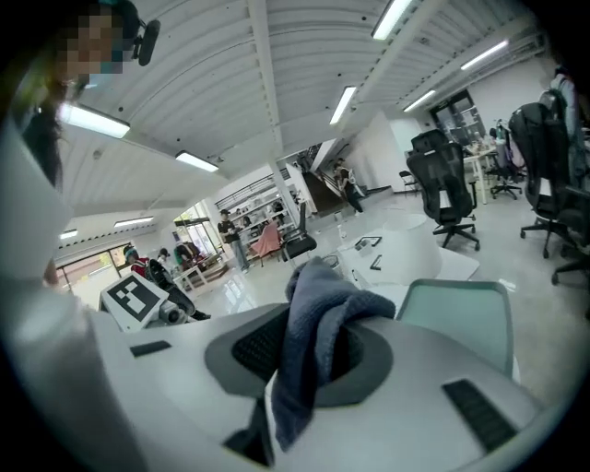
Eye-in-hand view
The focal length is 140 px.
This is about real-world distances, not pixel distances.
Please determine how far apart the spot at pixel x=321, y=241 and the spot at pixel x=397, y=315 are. 2.94 meters
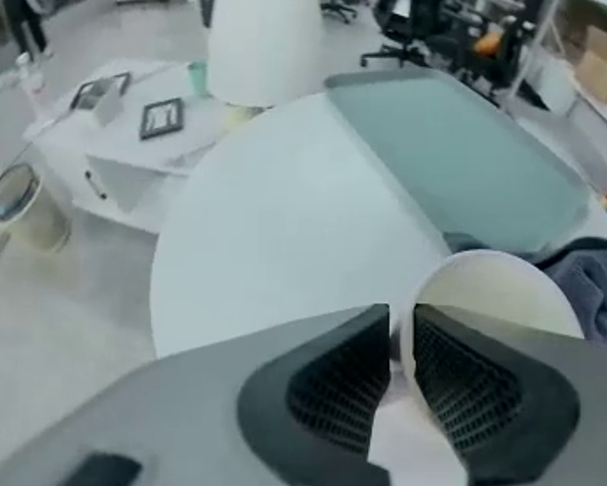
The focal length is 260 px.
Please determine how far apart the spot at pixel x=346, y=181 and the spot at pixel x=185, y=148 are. 0.52 meters
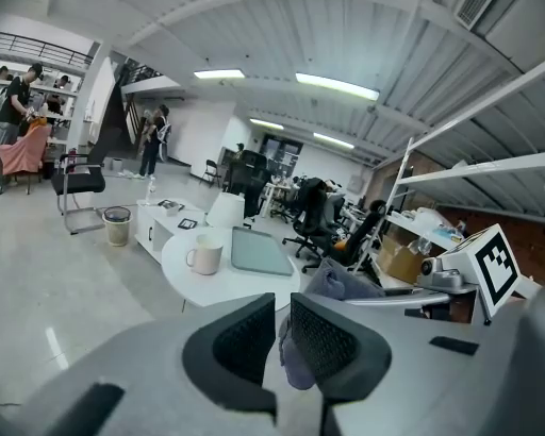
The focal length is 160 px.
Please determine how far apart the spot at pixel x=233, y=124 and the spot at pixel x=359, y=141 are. 3.74 meters
